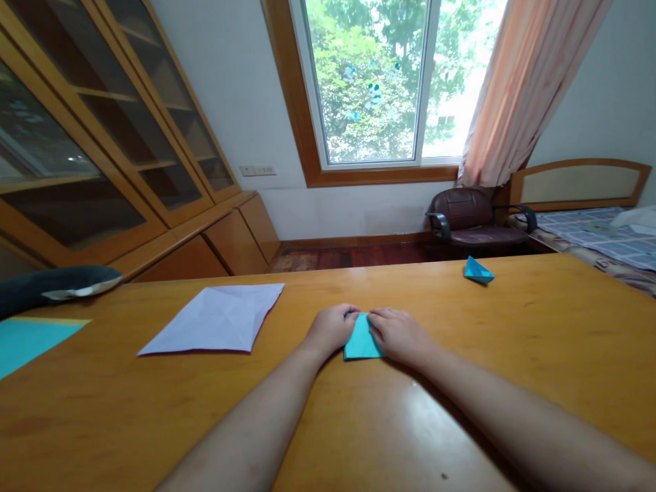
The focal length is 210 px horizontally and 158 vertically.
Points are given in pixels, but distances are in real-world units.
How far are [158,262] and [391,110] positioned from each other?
6237mm

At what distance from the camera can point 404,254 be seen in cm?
181.8

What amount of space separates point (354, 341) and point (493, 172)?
1736 millimetres

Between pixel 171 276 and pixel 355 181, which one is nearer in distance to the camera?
pixel 171 276

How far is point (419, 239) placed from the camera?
187.3cm

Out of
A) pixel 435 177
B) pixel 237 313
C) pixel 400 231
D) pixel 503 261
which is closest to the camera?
pixel 237 313

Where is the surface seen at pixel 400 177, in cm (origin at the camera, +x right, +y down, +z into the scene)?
(58.0, -72.9, 163.3)

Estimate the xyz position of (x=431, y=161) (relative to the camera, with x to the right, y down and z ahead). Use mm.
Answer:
(810, -883, 1565)

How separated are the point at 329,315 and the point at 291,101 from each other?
1.63 metres

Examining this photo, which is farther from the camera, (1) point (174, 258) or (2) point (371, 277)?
(1) point (174, 258)

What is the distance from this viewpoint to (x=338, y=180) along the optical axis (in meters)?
1.69

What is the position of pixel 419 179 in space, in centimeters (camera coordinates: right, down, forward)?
(72.6, -70.6, 159.7)

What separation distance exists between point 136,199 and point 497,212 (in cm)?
209.2

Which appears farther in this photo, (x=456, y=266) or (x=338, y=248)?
(x=338, y=248)

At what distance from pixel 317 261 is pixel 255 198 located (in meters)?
0.80

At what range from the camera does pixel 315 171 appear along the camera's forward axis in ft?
5.30

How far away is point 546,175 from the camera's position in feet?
4.38

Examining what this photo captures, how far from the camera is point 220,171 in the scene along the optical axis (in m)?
1.66

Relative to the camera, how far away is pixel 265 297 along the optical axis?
1.788ft

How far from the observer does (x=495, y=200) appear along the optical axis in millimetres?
1533

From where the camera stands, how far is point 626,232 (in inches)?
38.92

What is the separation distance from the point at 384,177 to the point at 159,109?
131.1cm

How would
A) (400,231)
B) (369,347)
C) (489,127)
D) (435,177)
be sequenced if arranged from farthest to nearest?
(400,231) > (435,177) > (489,127) > (369,347)
